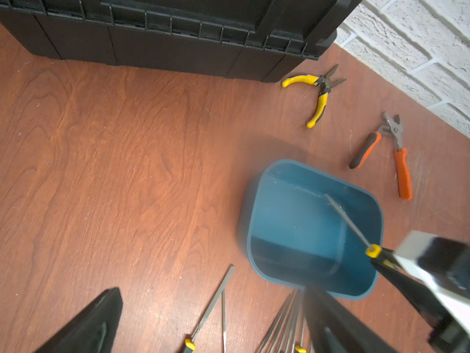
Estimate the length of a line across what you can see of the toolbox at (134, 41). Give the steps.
Real span ≈ 40.2 cm
Opposite edges: (18, 41), (333, 41)
Span in the image = 333 - 18 = 315 px
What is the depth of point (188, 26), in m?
0.223
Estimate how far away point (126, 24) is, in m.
0.209
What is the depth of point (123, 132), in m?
0.295
